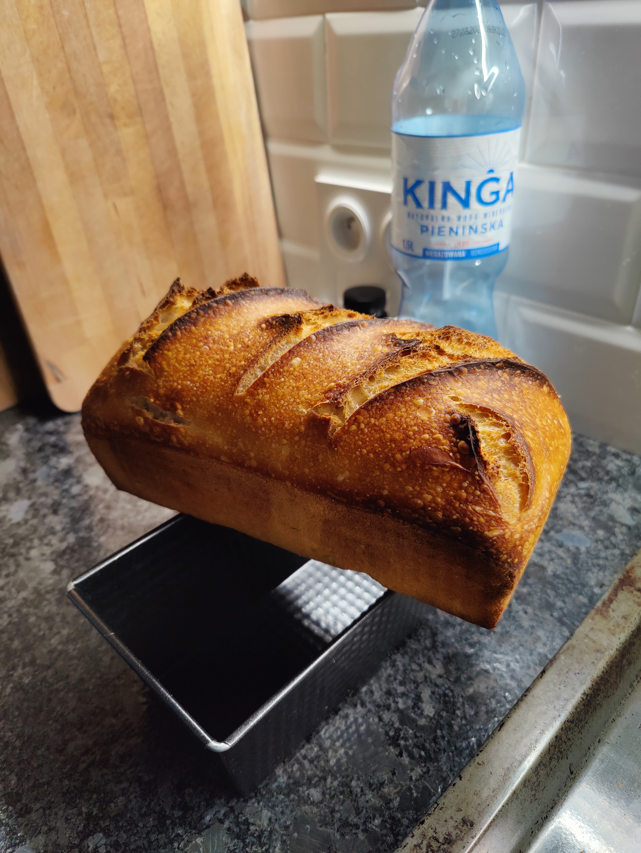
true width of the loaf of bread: 11 centimeters
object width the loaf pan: 11 centimeters
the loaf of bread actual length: 21 centimeters
